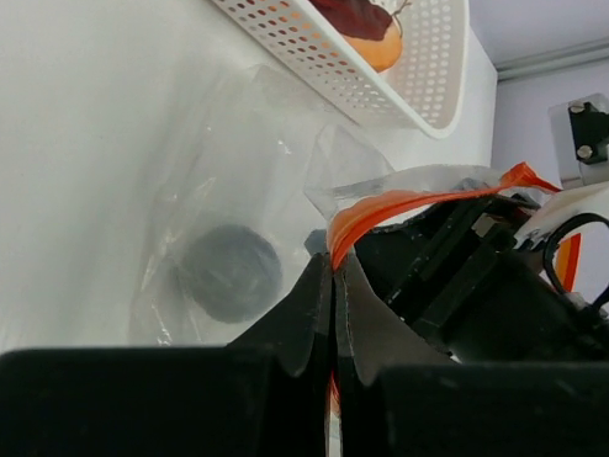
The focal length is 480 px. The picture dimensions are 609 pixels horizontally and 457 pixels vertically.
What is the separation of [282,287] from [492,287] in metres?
0.221

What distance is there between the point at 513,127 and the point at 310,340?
2.844 ft

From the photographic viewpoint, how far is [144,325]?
31.0 centimetres

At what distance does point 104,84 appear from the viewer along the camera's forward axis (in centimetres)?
29.1

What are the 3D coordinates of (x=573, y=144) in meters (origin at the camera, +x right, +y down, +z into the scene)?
(0.114, -0.035, 0.196)

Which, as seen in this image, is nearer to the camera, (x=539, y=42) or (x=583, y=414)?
(x=583, y=414)

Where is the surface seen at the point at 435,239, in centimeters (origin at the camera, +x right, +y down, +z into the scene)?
(5.9, 0.5, 21.3)

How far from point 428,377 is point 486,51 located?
934mm

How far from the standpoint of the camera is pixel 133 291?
0.998 feet

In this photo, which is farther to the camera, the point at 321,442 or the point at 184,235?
the point at 184,235

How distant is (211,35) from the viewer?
353 mm

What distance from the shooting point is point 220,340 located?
35.4 cm

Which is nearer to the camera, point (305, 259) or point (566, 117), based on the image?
point (566, 117)

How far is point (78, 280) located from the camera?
27.9 centimetres

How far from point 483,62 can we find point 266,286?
63.1 centimetres

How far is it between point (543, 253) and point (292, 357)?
176 millimetres

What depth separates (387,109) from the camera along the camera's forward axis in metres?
0.417

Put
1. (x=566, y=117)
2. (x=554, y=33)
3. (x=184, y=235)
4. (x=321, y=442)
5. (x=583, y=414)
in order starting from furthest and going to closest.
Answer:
1. (x=554, y=33)
2. (x=184, y=235)
3. (x=566, y=117)
4. (x=321, y=442)
5. (x=583, y=414)

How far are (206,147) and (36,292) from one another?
14.5 cm

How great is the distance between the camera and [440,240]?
21.1 cm

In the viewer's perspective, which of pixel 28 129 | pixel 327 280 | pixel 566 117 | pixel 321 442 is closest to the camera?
pixel 321 442

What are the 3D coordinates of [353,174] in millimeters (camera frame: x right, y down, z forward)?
(48, -53, 468)

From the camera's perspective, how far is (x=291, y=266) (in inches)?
16.24
